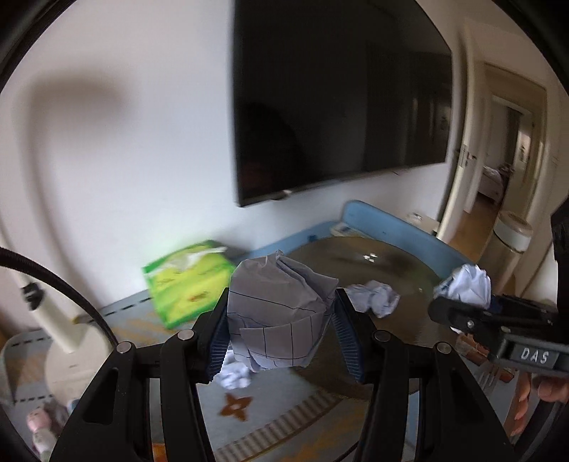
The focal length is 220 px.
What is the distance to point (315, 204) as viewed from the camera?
1.626ft

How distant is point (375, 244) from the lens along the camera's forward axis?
35.7cm

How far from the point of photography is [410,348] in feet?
0.22

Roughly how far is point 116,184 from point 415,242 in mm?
520

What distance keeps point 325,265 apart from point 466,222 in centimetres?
304.3

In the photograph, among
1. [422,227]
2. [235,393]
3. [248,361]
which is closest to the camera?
[248,361]

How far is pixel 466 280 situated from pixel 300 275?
129mm

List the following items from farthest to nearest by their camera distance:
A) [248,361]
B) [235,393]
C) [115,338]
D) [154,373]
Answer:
1. [115,338]
2. [235,393]
3. [248,361]
4. [154,373]

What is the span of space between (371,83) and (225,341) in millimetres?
407

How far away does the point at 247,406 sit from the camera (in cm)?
19.5

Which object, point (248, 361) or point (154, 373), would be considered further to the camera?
point (248, 361)

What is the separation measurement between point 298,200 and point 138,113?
0.34 m

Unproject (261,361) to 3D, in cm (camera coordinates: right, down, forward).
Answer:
(-0.9, 5.7, 8.8)

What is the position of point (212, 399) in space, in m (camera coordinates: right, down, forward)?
(-0.082, 0.193, 0.196)

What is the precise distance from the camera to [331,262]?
14.32 inches

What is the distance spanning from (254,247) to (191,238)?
0.452 feet

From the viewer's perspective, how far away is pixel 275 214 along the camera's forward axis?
1.430 feet

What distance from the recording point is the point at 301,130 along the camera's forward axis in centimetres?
25.6

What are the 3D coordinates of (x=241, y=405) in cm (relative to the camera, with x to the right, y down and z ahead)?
(-4.7, 19.5, 19.4)

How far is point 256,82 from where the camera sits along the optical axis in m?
0.19

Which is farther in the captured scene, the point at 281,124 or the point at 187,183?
the point at 187,183

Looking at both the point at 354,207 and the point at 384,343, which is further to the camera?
the point at 354,207

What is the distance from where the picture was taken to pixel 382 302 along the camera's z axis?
292 millimetres
